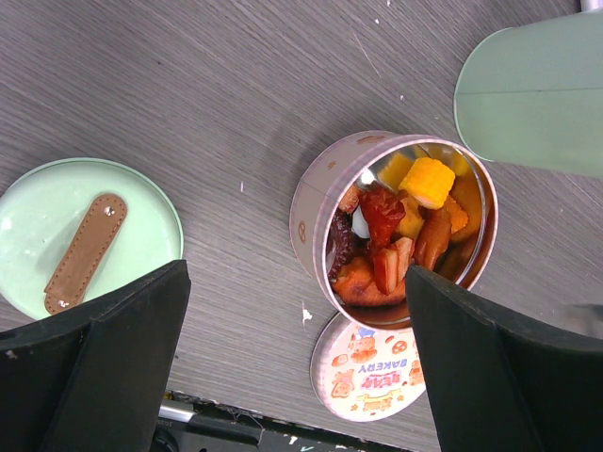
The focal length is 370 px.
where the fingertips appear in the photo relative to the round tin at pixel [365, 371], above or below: above
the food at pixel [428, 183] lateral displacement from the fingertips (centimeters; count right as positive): +9.3
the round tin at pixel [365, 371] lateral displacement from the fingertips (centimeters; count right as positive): +5.9
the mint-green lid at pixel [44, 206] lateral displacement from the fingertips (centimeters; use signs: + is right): -14.1
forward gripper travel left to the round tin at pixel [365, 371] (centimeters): 2.8
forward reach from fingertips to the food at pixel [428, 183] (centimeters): 11.2
